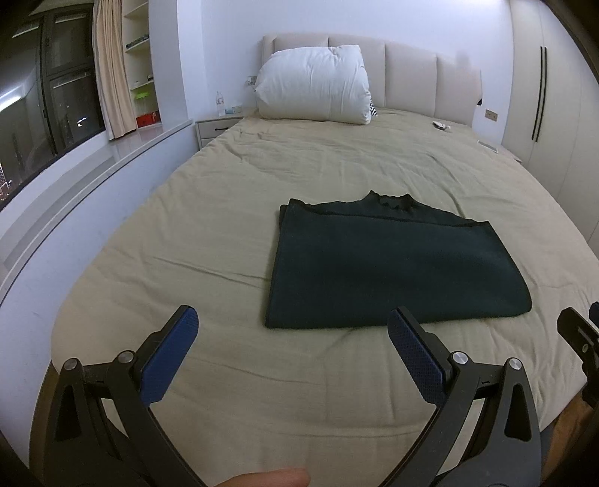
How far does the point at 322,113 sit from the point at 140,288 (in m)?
1.06

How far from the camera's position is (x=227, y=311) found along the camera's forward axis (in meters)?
0.28

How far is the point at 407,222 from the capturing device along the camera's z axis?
401mm

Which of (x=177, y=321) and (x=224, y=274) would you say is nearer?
(x=177, y=321)

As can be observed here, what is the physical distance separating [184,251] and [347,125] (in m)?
0.95

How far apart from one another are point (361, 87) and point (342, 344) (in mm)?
1115

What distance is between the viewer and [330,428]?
0.580 feet

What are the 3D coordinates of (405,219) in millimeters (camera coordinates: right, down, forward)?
(209, -46, 406)

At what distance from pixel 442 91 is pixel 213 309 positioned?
1997 millimetres

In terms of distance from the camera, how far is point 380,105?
1.39 meters

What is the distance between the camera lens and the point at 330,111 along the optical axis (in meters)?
0.98

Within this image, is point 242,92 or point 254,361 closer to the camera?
point 254,361

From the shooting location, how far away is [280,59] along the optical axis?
0.92 metres

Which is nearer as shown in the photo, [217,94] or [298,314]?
[298,314]

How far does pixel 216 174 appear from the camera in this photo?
581 millimetres

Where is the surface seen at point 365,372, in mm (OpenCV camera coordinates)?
(77, 143, 221)

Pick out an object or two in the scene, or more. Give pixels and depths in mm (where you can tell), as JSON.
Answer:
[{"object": "curtain", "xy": [111, 67]}, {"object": "headboard", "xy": [408, 75], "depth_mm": 1214}, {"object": "big pillow", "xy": [312, 82], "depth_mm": 910}, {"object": "bed cover", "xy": [209, 232], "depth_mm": 399}]

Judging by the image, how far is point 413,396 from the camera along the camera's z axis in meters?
0.19
